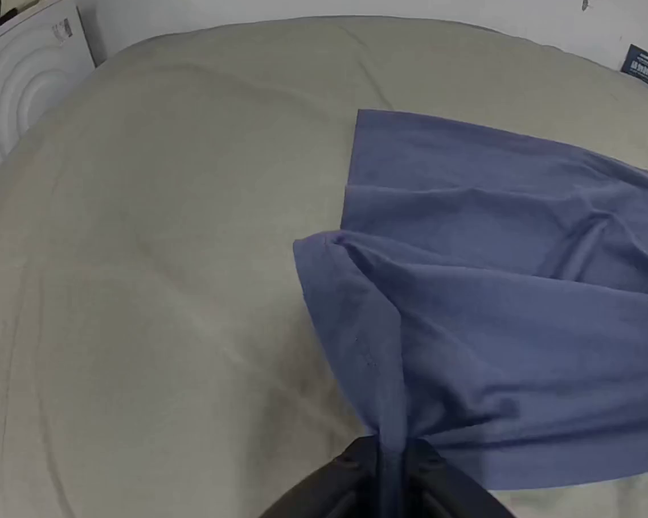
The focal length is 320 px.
From the lens, the spot at pixel column 229, row 482 is about 0.133 m away.
Measured from the camera, the farther of the spot at pixel column 569, row 327 and the spot at pixel column 335, row 507 is the spot at pixel column 569, row 327.
The picture puts the spot at pixel column 536, row 368 at a depth of 0.142 m.
Along the camera's viewing axis, the spot at pixel column 359, row 96 is 0.347 m out.
